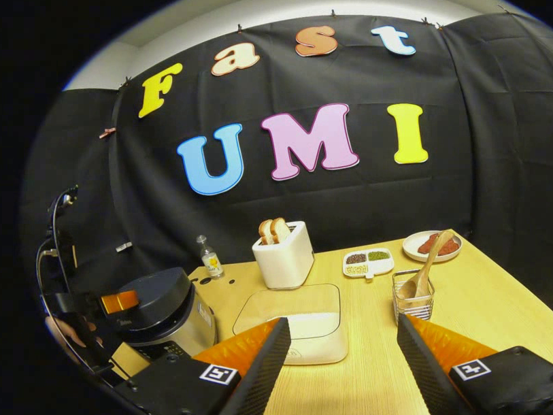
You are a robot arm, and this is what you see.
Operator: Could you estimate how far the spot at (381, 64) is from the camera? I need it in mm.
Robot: roughly 771 millimetres
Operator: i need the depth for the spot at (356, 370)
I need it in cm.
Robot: roughly 26.2 centimetres
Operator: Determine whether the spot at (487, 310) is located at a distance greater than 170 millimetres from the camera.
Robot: yep
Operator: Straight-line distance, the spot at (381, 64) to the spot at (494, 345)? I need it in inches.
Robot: roughly 50.1 inches
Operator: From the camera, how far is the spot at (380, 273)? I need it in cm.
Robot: roughly 55.2 centimetres
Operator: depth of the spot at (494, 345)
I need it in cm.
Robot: roughly 15.2 centimetres
